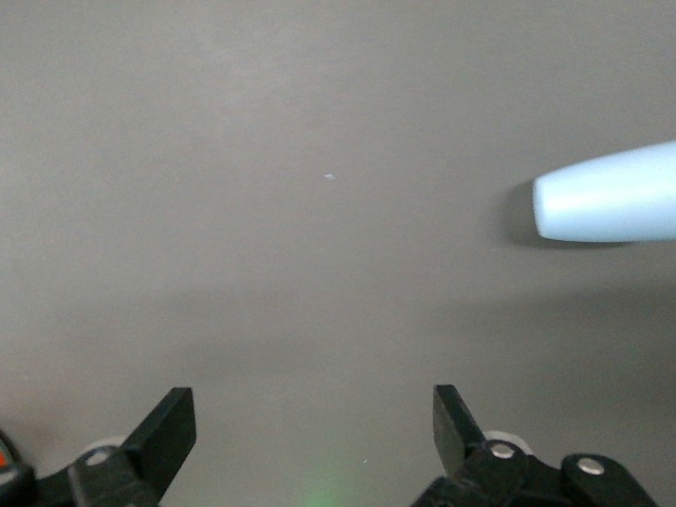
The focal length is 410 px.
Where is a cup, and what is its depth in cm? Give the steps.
Location: (613, 193)
Opposite edges: (603, 157), (606, 242)
Size in the image = sqrt((606 - 603)**2 + (242 - 157)**2) = 85 px
Real size ~ 6.9 cm
Depth = focal length * real size / size in the image = 410 * 6.9 / 85 = 33.3 cm
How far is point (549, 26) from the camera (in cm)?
33.9
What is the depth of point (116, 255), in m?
0.500
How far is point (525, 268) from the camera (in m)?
0.399
